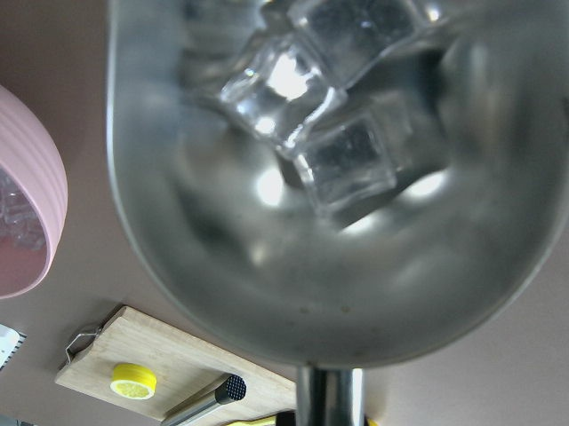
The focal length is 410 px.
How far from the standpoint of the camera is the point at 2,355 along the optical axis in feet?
1.838

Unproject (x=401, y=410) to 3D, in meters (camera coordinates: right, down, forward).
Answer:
(0.173, 0.298, 0.614)

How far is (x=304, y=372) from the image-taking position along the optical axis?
0.377 ft

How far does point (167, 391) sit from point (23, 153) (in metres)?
0.445

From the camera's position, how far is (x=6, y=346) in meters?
0.547

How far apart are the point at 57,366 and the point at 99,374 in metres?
0.084

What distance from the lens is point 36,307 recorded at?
50.2 cm

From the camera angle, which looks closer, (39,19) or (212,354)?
(39,19)

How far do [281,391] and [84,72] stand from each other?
1.522ft

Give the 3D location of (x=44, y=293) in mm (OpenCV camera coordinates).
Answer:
(-282, 96, 481)

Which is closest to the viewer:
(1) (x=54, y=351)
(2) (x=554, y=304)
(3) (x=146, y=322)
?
(2) (x=554, y=304)

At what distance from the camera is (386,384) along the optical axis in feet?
1.852

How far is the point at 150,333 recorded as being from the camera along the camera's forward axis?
1.606 feet

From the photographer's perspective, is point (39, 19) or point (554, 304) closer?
point (39, 19)

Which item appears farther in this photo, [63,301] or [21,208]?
[63,301]

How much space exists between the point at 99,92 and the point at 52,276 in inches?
9.94

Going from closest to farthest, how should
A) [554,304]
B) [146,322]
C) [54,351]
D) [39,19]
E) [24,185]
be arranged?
[24,185]
[39,19]
[554,304]
[146,322]
[54,351]

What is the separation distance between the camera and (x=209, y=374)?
0.547 meters

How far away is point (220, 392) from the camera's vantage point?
0.536m

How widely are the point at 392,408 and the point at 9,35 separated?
0.635m

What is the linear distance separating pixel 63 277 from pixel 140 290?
8.6 centimetres

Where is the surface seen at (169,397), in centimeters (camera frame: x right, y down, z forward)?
(-17.0, 27.2, 60.0)

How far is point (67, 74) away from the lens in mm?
298
